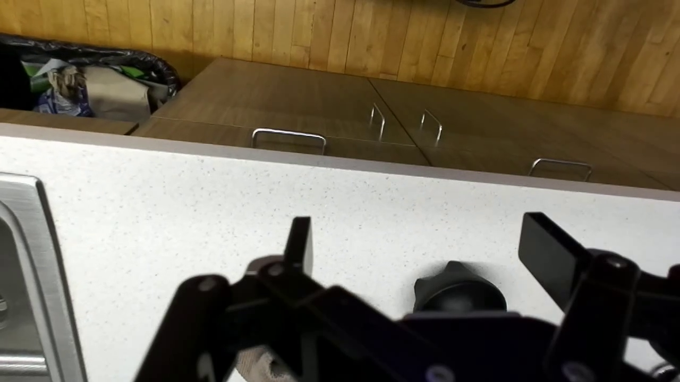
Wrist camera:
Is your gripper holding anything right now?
No, your gripper's jaws are open and don't appear to be holding anything.
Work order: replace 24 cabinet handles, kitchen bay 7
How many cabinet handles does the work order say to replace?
24 handles
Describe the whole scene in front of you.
You are looking down at a white speckled countertop, with part of a metal sink at the left and a dark round object near your gripper. Beyond the counter's edge are brown cabinet fronts with metal handles and a wooden floor. A bin lined with a black bag sits at the upper left.
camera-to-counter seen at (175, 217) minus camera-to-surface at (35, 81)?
approximately -29.8 centimeters
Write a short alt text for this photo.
A black robot gripper hovers over a white speckled kitchen counter beside a metal sink.
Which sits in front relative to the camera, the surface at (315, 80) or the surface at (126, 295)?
the surface at (126, 295)
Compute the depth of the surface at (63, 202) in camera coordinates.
approximately 43.6 centimeters
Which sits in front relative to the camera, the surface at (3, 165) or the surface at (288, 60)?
the surface at (3, 165)
